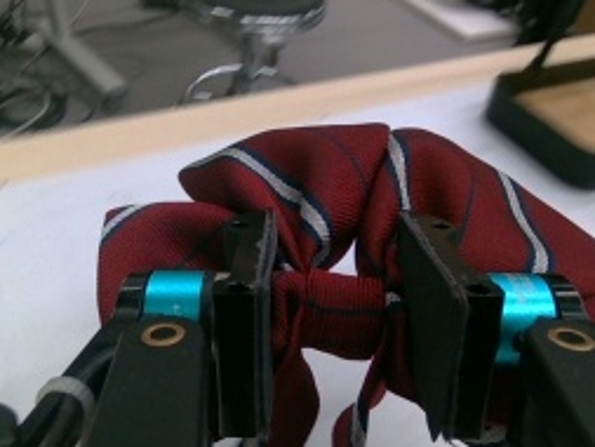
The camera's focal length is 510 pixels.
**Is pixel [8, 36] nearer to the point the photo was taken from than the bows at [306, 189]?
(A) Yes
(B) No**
(B) No

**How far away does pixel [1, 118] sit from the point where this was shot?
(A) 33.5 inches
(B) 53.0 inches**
(B) 53.0 inches

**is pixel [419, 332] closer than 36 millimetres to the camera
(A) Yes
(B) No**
(B) No

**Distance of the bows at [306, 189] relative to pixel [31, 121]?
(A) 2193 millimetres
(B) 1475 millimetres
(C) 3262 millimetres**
(B) 1475 millimetres

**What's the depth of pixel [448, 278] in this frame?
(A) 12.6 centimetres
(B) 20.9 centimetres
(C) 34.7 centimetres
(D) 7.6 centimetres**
(D) 7.6 centimetres

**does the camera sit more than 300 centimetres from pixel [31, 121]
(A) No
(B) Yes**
(A) No

